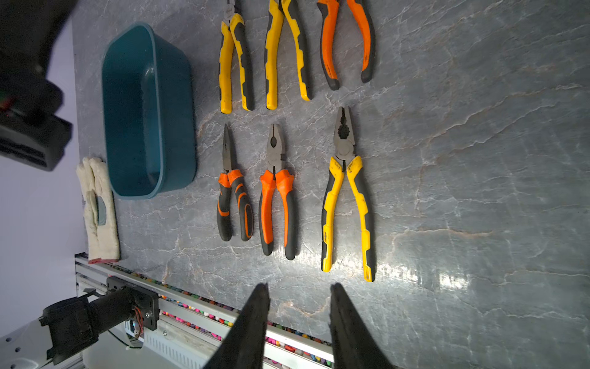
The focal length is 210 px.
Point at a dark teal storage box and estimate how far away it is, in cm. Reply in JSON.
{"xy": [147, 111], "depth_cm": 39.6}
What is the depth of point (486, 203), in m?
0.18
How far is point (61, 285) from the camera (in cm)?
58.5
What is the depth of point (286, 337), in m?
0.28
